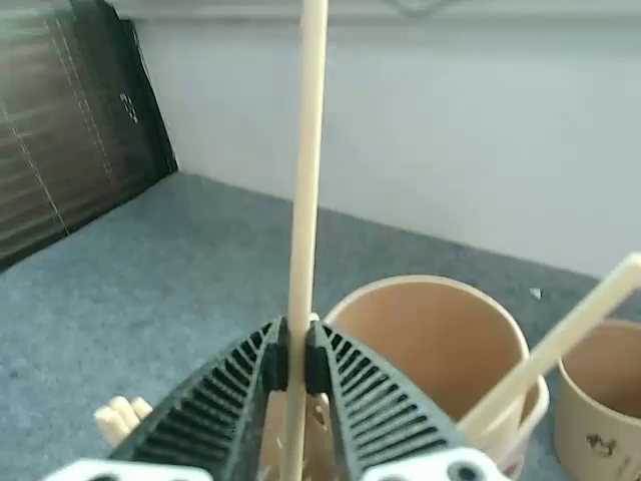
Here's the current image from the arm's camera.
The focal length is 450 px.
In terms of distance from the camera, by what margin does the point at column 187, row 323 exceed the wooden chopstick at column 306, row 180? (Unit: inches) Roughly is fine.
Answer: 13 in.
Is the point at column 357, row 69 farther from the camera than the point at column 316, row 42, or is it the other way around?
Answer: The point at column 357, row 69.
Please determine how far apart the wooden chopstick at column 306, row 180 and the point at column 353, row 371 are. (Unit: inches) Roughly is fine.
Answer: 2 in.
